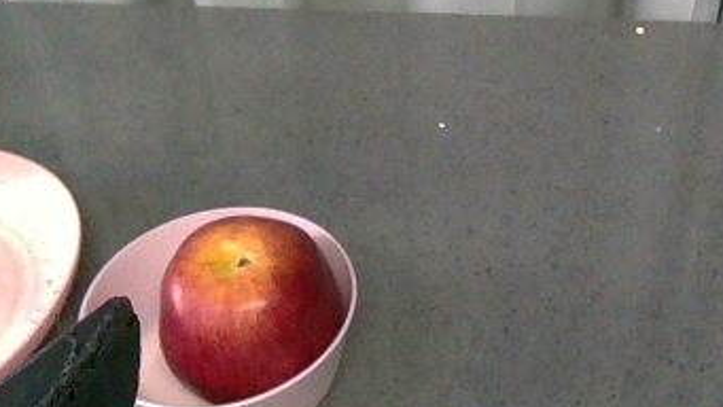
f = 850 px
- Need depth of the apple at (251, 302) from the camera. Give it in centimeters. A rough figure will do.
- 34 cm
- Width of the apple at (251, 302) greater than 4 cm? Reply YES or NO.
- YES
